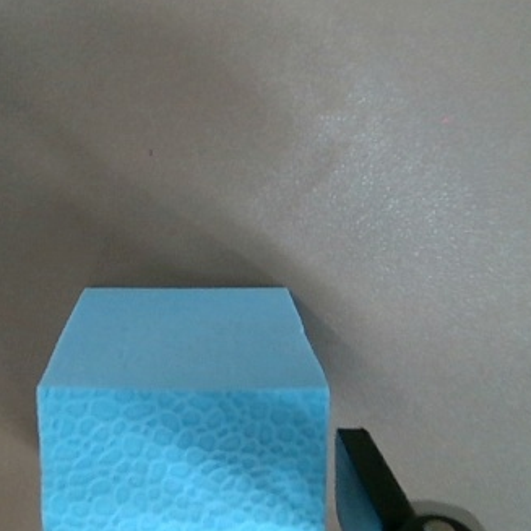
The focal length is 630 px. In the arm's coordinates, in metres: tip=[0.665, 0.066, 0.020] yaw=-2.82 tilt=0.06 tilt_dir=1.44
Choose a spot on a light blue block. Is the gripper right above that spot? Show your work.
Light blue block: at (182, 398)
Where the gripper would land: (151, 442)
Gap right in the image ≈ 0.010 m
Gap up in the image ≈ 0.030 m
Image right, in the arm's axes = (cos(yaw), sin(yaw)) = (cos(-2.82), sin(-2.82)) = (-0.949, -0.316)
Image up, in the arm's axes = (-sin(yaw), cos(yaw)) = (0.316, -0.949)
Move = gap right · image right + gap up · image up = 0.010 · (-0.949, -0.316) + 0.030 · (0.316, -0.949) = (0.000, -0.032) m
Target = tip + move = (0.665, 0.066) + (0.000, -0.032) = (0.665, 0.034) m
Distance to move = √(0.000² + (-0.032)²) = 0.032 m
Lined up (within 0.02 m)? 0.032 ≥ 0.02, so no
